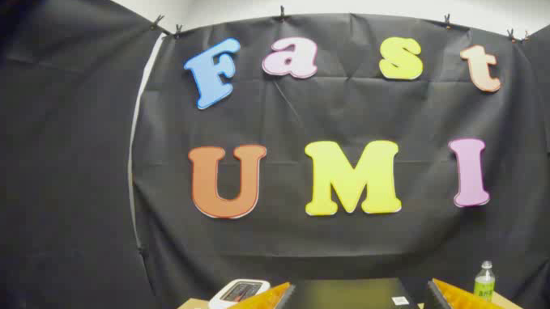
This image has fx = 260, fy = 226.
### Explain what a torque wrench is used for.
It tightens nuts and bolts to a chosen amount of turning force.

### How far into the scene is the small green bottle @ (483,281), counting from the camera?
Close to 43.6cm.

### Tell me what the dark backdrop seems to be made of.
Black fabric

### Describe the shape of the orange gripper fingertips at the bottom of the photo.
They look like tapered wedges.

### Please report the distance between the lens and the point @ (239,290).
Approximately 61.3cm.

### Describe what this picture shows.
Colourful cut-out letters spelling "Fast UMI" hang on a black cloth backdrop, with orange gripper fingers, a bottle and a few other items along the bottom edge.

